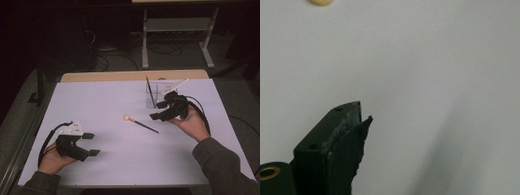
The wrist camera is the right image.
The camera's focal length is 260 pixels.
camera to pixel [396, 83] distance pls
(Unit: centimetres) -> 19.5 cm
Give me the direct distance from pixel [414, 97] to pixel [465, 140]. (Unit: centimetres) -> 4.8 cm
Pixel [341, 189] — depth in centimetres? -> 7.8 cm
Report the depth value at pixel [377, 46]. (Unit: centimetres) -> 21.4 cm
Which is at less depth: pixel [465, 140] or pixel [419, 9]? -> Pixel [465, 140]
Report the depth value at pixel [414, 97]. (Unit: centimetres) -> 18.9 cm
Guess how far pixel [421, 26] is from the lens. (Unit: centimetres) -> 22.4 cm
